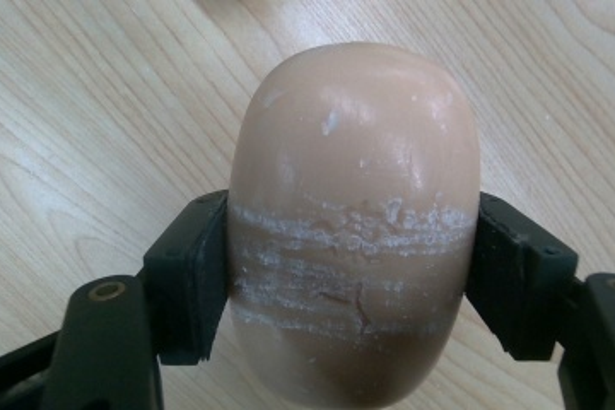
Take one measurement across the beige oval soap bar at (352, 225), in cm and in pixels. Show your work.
True size ≈ 5.5 cm
Edge pixels: (229, 225), (474, 225)
Apparent size = 474 - 229 = 245 px
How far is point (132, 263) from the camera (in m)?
0.155
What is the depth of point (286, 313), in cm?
8.1
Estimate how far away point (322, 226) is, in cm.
7.5
